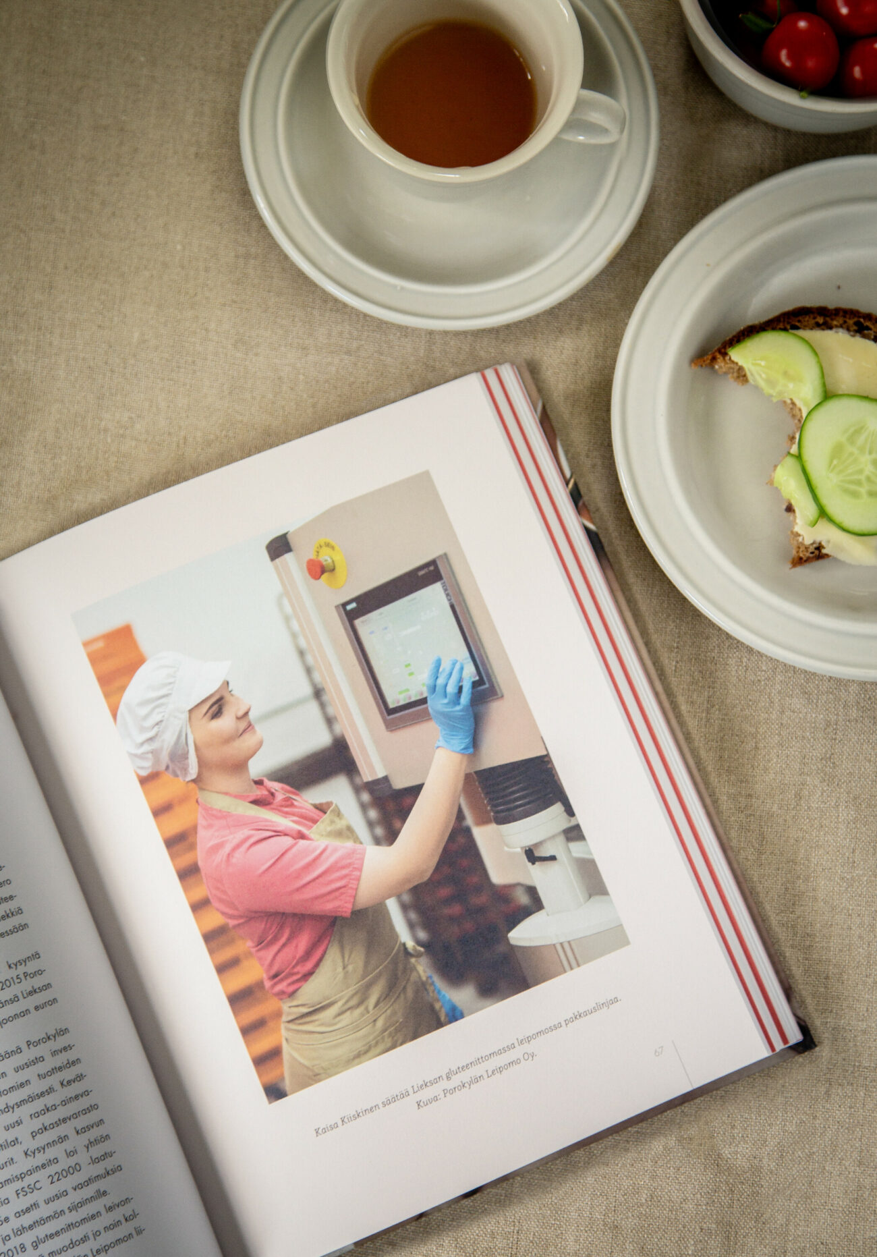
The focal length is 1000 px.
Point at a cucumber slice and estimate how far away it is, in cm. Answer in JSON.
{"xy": [782, 367], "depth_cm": 37.2}
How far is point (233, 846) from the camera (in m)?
0.393
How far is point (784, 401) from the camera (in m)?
0.382
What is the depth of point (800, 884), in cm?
40.3
